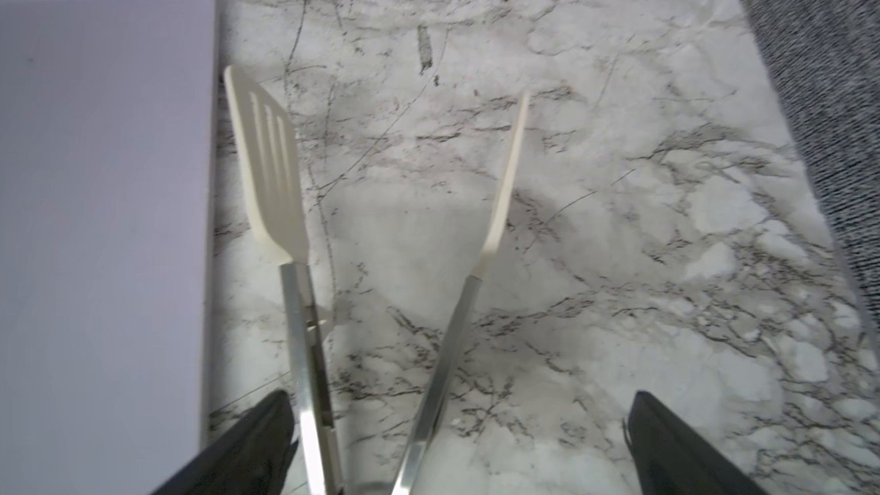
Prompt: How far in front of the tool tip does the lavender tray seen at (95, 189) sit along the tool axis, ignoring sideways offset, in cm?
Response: 12.1

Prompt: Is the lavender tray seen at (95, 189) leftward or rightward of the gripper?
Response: left

